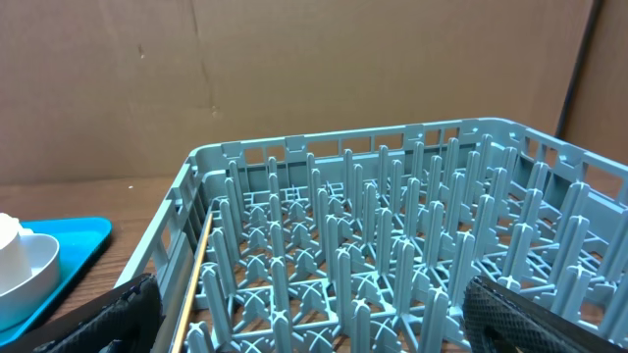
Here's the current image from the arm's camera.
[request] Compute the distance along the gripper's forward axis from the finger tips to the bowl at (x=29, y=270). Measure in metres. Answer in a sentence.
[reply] Along the tool axis, the bowl at (x=29, y=270) sits beyond the tool tip by 0.194 m.
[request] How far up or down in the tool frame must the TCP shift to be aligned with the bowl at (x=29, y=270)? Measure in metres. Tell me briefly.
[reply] It's 0.165 m down.
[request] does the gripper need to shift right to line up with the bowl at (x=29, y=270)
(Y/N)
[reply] N
